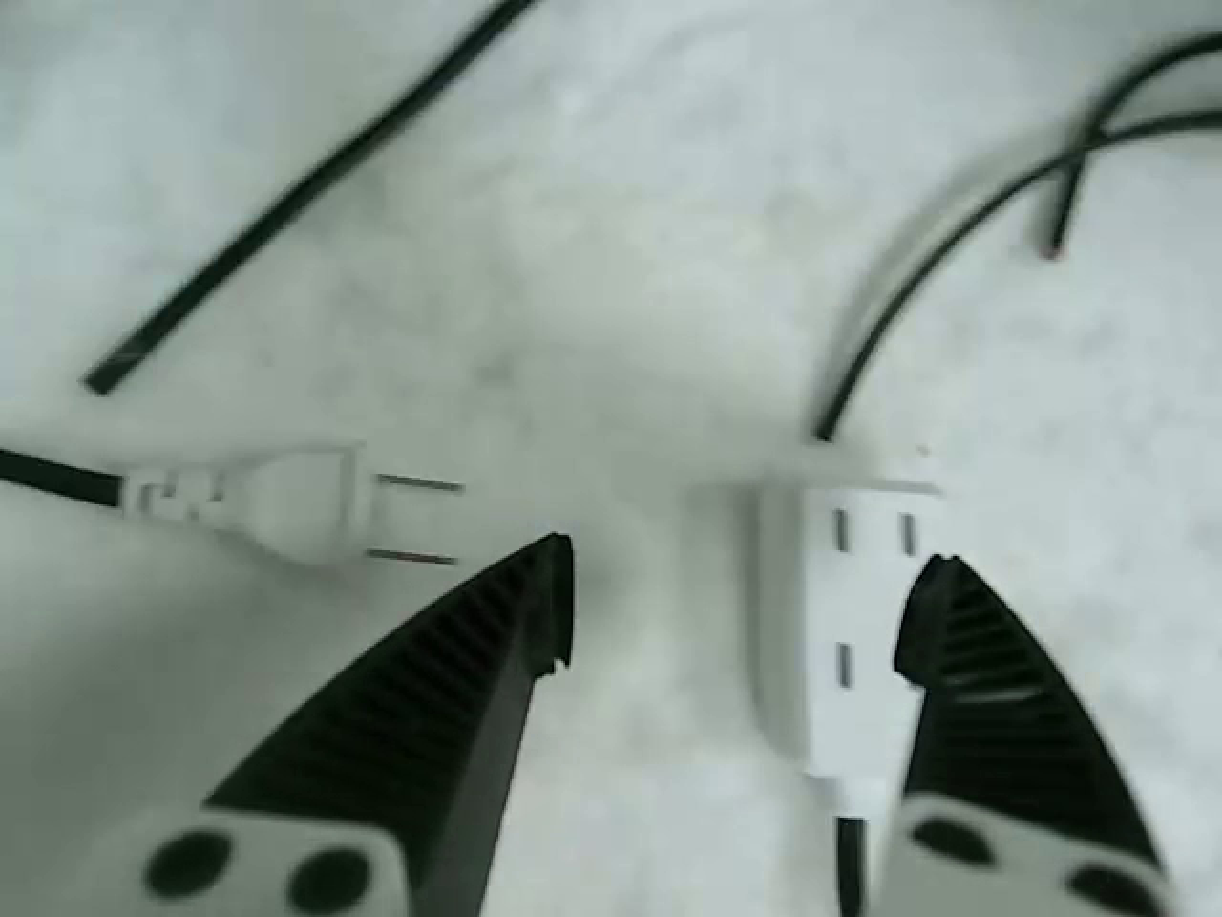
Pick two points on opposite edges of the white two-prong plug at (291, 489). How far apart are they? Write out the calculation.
Physical size ≈ 2.0 cm
Endpoints: (291, 451), (291, 560)
Size in pixels = 560 − 451 = 109 px
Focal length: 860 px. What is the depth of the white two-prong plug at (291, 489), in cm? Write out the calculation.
Distance = focal length × physical size / size in pixels = 860 × 2.0 / 109 = 15.8 cm
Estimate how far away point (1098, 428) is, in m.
0.182
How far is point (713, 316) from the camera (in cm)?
17.5
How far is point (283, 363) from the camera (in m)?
0.160
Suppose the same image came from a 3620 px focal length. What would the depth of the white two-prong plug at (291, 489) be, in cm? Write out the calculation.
Distance = focal length × physical size / size in pixels = 3620 × 2.0 / 109 = 66.4 cm
